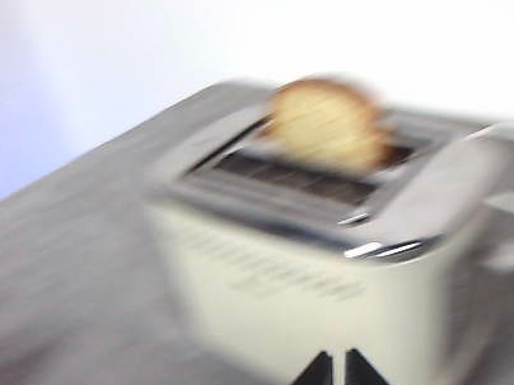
Q: In this photo, would you say the bread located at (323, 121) is down or up from the toaster?
A: up
Q: I need to know whether the bread is too wide for fingers that open to 8cm. Is it? Return a boolean.
A: false
